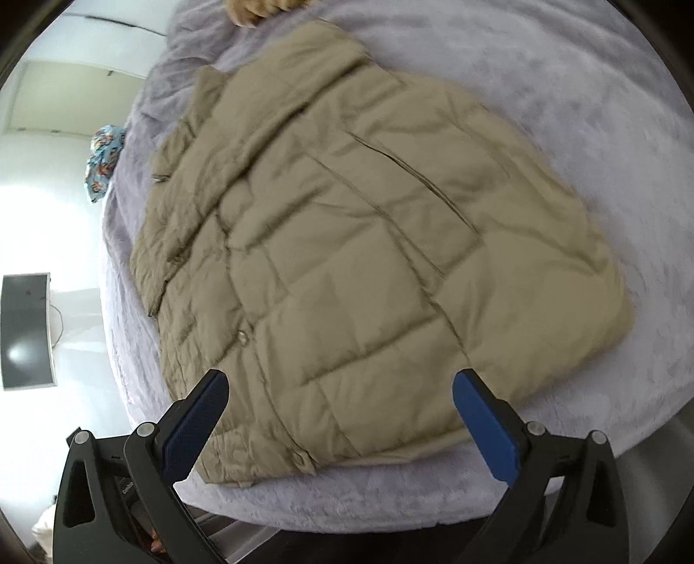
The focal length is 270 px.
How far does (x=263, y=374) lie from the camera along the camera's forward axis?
8.48 inches

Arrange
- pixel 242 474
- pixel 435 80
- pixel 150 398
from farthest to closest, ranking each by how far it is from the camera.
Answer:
pixel 150 398
pixel 242 474
pixel 435 80

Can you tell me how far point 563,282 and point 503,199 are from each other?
0.064 meters

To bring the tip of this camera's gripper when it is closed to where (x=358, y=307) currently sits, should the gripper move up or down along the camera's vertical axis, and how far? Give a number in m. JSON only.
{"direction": "up", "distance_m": 0.028}

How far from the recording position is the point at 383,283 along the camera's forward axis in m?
0.169

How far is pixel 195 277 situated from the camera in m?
0.295

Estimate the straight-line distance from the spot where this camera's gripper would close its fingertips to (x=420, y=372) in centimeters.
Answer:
5.4

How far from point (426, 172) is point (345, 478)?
10.00 inches

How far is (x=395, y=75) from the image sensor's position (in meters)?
0.177

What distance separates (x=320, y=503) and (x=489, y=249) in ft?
0.885

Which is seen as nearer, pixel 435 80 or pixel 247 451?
pixel 435 80

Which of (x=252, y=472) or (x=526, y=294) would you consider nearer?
(x=526, y=294)

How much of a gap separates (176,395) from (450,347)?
0.422 m

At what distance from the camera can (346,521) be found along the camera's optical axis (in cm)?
19.8

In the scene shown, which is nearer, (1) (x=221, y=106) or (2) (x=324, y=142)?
(2) (x=324, y=142)

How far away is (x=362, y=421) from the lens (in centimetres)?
16.4

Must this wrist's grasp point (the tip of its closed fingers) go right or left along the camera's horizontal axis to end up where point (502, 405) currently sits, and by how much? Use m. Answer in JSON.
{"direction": "right", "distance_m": 0.054}

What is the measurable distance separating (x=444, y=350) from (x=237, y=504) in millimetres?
407

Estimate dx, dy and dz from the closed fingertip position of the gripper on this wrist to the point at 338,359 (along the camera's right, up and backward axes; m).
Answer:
(-0.002, -0.007, -0.050)

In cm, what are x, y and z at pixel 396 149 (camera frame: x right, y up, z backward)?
(4.1, 10.7, -17.2)

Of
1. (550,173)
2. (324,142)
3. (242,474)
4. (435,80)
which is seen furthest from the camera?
(242,474)

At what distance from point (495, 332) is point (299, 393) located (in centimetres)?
14.4

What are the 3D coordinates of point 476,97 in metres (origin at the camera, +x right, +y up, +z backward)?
(0.115, 0.168, -0.157)

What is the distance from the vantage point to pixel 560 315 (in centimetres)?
10.9

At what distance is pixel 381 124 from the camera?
17.9cm

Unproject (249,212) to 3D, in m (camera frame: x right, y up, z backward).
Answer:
(-0.091, 0.083, -0.248)

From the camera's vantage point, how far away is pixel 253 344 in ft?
0.750
